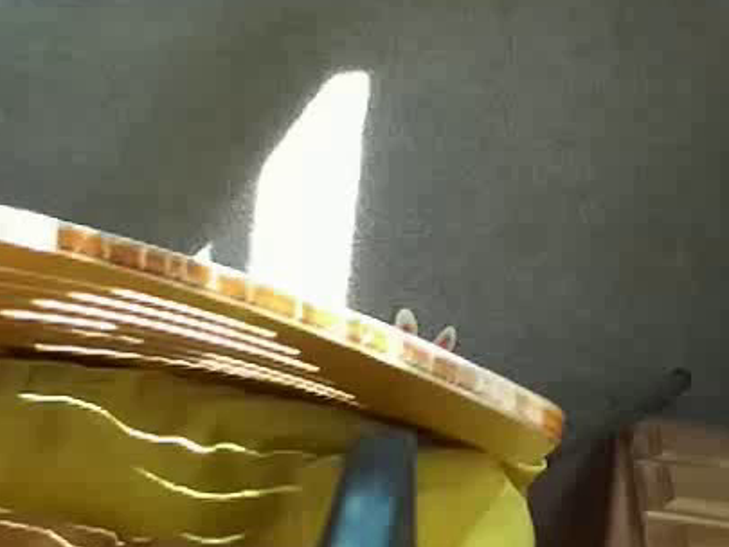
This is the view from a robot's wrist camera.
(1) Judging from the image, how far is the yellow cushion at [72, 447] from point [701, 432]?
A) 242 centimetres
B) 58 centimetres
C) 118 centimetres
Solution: B)
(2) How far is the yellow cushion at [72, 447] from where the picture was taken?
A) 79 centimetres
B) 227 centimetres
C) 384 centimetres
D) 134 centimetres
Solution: A)
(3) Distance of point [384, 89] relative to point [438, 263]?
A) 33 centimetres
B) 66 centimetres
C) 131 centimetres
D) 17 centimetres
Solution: D)
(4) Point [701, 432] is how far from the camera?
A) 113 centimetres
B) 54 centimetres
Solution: A)
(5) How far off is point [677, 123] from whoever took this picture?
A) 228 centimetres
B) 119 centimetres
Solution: B)
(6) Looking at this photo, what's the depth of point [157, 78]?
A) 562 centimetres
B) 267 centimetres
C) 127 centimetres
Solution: C)
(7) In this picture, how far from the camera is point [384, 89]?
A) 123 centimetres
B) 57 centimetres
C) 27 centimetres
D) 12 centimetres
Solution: A)
